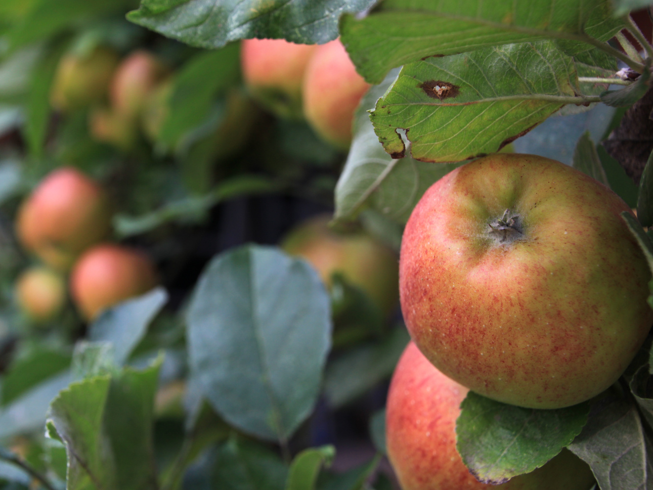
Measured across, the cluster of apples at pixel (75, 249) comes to 10 centimetres.
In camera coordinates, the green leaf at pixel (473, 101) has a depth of 26 centimetres.
